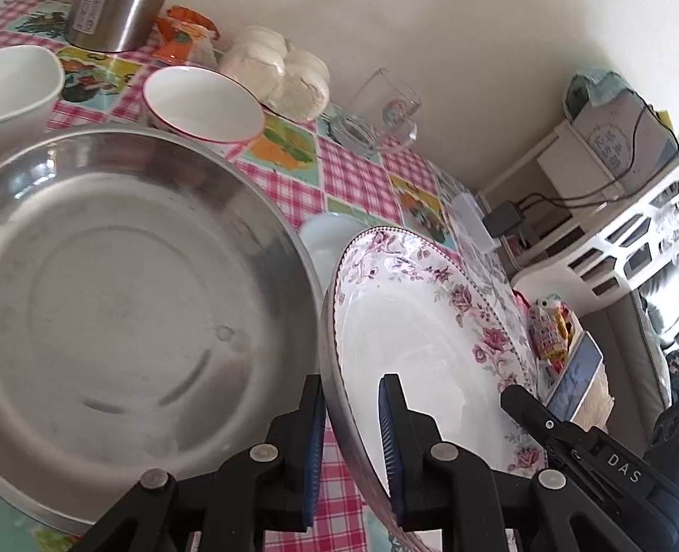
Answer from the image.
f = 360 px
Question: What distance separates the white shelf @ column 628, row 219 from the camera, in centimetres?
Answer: About 48.3 cm from the camera.

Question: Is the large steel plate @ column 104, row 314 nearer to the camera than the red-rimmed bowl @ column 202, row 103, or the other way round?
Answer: The large steel plate.

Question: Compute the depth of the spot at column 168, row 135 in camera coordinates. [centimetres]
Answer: Depth: 20.5 cm.

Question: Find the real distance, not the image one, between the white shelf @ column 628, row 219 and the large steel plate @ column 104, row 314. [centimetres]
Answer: Roughly 73.6 cm in a straight line.

